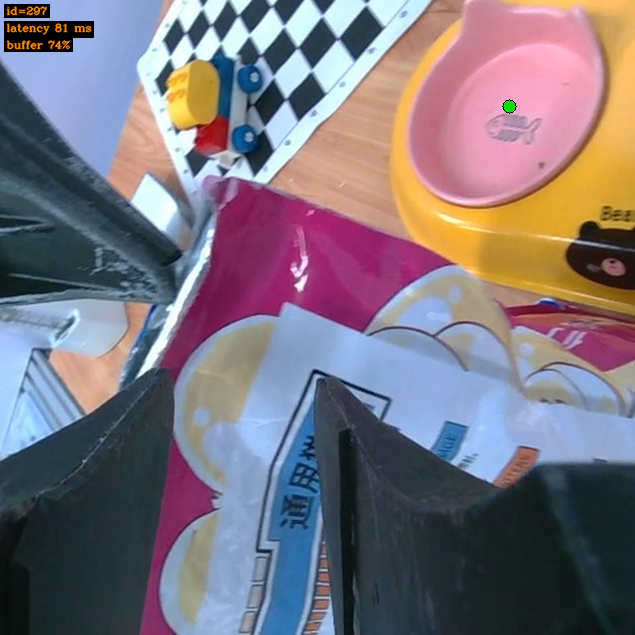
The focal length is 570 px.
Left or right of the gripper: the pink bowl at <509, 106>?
My answer: right.
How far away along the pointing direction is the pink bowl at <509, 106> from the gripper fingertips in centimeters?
About 27.2 cm.
